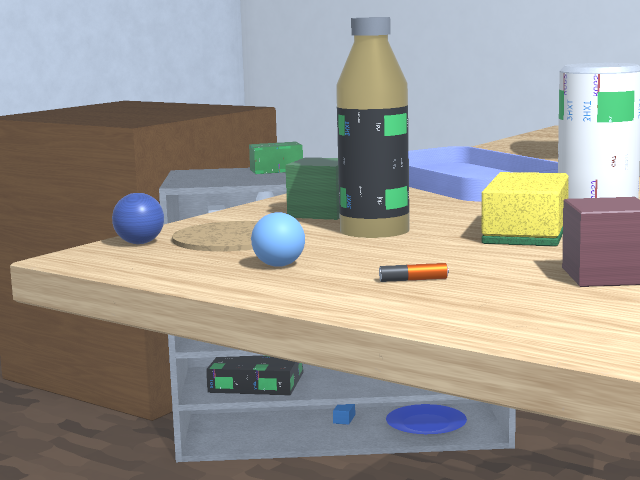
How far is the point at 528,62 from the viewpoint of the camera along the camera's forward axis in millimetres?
3538

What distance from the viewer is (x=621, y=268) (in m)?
0.692

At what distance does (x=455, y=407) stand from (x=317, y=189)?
212.8cm

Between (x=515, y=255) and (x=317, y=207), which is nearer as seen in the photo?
(x=515, y=255)

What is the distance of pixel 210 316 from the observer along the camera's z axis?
2.279 feet

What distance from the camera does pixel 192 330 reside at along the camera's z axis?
0.707 meters

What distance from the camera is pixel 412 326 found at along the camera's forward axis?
62.3 centimetres

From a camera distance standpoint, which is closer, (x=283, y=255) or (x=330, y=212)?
(x=283, y=255)

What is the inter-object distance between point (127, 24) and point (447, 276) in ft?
11.403

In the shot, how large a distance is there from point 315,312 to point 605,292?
181 millimetres

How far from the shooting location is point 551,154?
1.259m

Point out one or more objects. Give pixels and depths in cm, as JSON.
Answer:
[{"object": "bottle", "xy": [372, 135], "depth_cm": 83.7}, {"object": "ball", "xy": [138, 218], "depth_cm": 83.5}]

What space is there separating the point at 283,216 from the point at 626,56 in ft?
9.069

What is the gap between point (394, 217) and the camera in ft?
2.804

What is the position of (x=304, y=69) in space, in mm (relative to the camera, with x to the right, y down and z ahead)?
(-59, -652, 4219)

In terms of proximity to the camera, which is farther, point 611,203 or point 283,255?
point 283,255

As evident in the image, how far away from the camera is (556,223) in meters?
0.802

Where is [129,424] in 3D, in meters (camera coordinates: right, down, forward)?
(-0.510, 0.494, 2.956)
